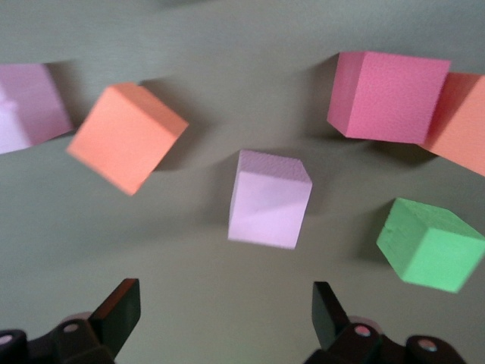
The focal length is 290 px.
From the end effector fingertips to the pink block at (x=268, y=199) it is 4 inches.
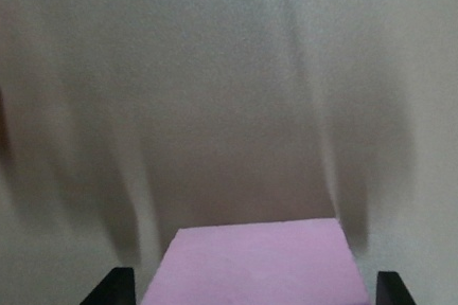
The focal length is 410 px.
From the end effector fingertips to the pink block at (x=254, y=297) it is 2 inches.
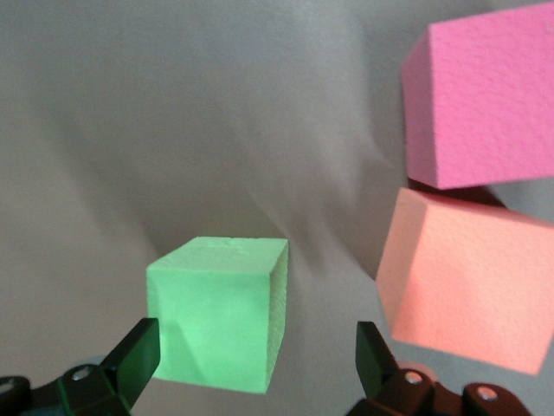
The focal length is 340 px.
From the end effector fingertips to the green block at (x=221, y=313) it is 1 inch.
